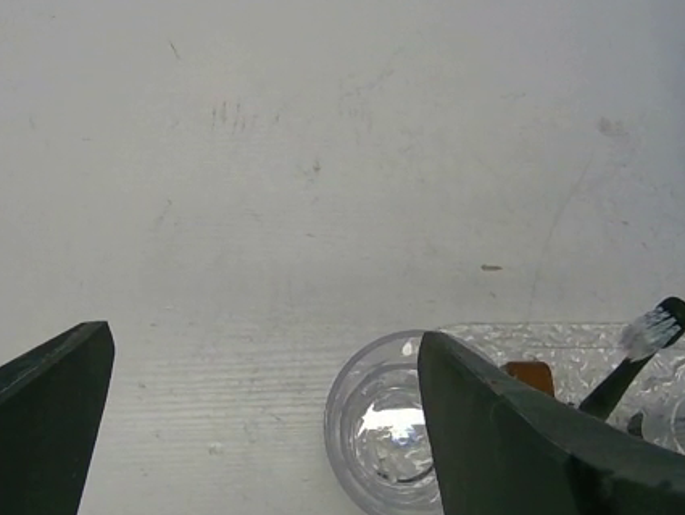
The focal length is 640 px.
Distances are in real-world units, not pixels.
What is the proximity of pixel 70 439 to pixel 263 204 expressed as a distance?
287mm

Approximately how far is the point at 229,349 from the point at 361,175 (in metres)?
0.138

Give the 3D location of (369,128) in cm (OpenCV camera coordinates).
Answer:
(1.7, -8.4, 41.9)

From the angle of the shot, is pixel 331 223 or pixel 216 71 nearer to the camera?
pixel 331 223

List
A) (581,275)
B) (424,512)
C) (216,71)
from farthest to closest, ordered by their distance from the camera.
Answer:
(216,71), (581,275), (424,512)

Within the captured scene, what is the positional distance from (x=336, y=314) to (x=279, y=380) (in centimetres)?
5.1

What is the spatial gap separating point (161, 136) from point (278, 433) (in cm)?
20.4

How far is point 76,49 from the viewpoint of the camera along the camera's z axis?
42.7 cm

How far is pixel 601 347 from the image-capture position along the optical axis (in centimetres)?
37.8

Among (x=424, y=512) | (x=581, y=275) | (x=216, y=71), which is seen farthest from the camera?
(x=216, y=71)

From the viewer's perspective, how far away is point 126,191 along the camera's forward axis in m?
0.394

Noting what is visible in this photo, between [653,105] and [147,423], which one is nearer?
[147,423]

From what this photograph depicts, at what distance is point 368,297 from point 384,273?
0.018 metres

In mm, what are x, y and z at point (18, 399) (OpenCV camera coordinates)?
(-51, 22, 95)

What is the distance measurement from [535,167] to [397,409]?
0.179 metres

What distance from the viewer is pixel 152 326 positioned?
36.6 cm

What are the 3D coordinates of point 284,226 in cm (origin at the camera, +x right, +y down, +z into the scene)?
(-3.7, -1.9, 39.3)

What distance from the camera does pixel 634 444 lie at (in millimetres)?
86

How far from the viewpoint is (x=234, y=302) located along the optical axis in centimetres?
37.5

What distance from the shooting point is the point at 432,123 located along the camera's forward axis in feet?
1.387

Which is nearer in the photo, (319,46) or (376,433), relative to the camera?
(376,433)

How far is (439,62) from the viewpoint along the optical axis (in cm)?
43.9

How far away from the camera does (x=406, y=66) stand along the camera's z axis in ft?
1.430
